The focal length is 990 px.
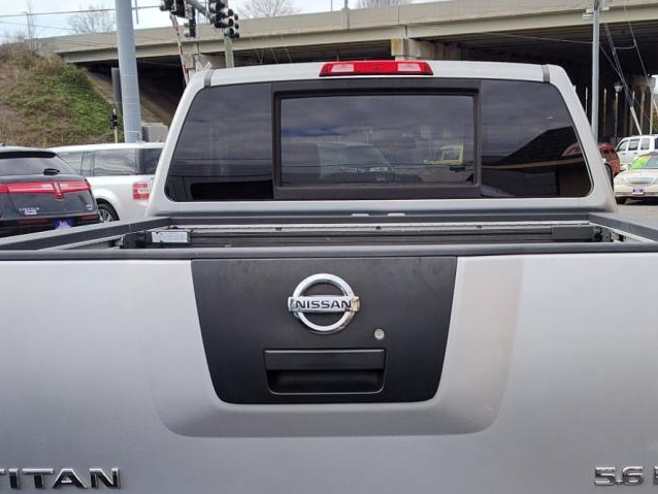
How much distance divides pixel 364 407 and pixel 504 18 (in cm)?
5338

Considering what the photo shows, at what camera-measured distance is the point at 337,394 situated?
2494 millimetres

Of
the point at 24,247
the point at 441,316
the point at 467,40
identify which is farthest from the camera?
the point at 467,40

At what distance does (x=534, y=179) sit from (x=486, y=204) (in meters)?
0.29

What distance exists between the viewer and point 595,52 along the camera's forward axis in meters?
41.6

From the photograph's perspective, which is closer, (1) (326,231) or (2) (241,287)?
(2) (241,287)

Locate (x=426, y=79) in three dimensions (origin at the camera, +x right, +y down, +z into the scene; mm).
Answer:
(423, -709, 4309)

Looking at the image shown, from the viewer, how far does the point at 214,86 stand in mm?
4389

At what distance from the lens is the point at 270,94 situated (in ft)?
14.3

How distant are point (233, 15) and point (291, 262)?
113ft

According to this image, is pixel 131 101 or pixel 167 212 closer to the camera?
pixel 167 212

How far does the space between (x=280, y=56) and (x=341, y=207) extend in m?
66.5

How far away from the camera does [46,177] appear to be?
16.1 m

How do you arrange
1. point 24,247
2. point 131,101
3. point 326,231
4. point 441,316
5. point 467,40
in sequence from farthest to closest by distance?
point 467,40
point 131,101
point 326,231
point 24,247
point 441,316

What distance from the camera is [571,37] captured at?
57077 mm

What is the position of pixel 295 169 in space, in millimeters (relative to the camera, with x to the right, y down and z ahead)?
(-139, -327, 4340)

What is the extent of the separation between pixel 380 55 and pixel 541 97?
63.4 metres

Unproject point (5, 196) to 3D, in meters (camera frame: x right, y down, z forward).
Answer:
(-4.92, -0.74, 15.66)

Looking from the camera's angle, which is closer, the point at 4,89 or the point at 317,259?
the point at 317,259

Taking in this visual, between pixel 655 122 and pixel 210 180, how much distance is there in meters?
77.5

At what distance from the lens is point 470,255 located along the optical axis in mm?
2473

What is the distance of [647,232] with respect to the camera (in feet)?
11.4

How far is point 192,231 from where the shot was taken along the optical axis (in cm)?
426
